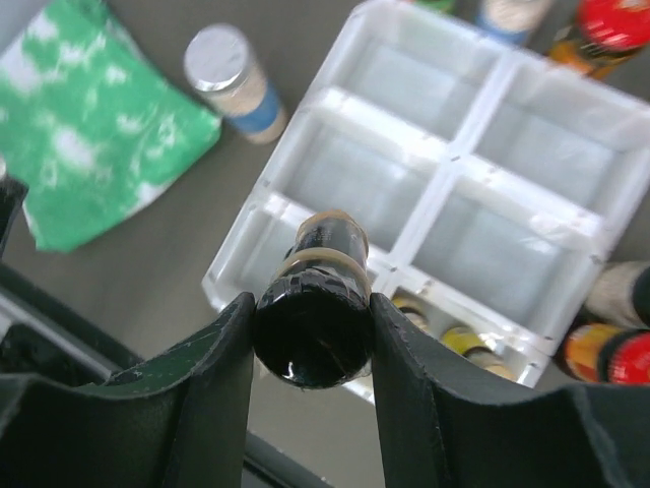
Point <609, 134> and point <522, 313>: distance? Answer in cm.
20.3 centimetres
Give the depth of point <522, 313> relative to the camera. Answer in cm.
43.3 centimetres
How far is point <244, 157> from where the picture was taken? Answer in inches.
19.2 inches
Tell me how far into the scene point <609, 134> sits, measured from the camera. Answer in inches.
15.7 inches
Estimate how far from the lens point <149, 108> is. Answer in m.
0.477 metres
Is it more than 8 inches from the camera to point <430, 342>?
nope
